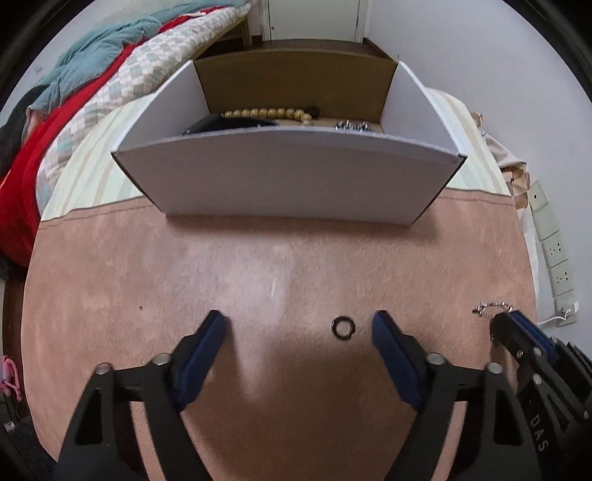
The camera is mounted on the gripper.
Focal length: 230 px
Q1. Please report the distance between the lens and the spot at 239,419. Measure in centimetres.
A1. Approximately 9.8 cm.

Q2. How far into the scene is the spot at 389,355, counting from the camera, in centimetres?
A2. Its depth is about 8.8 cm.

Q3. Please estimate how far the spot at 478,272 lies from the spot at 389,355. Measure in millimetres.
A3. 108 mm

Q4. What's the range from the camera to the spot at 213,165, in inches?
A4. Maybe 3.9 in.

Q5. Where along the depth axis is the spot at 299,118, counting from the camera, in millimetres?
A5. About 178 mm from the camera.

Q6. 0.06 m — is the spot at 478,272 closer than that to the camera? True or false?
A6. False.

